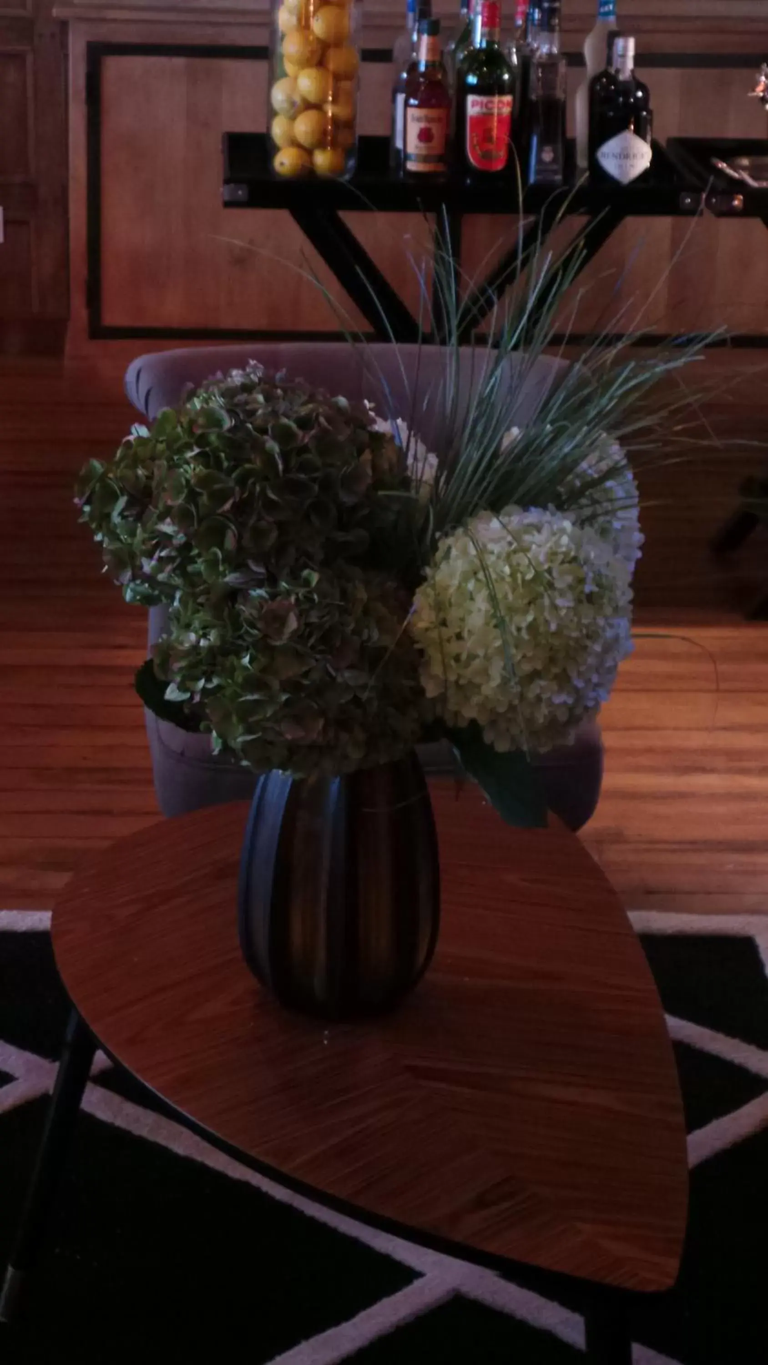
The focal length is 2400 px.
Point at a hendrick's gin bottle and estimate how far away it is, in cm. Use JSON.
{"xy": [619, 120], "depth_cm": 396.4}
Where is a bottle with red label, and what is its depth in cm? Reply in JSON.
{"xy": [427, 108], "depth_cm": 385.7}
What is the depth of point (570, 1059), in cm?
208.3
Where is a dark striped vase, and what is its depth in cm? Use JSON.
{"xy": [340, 887], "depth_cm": 204.5}
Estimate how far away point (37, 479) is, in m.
5.15
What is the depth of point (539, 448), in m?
1.92
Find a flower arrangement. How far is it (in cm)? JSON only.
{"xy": [389, 558], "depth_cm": 197.1}
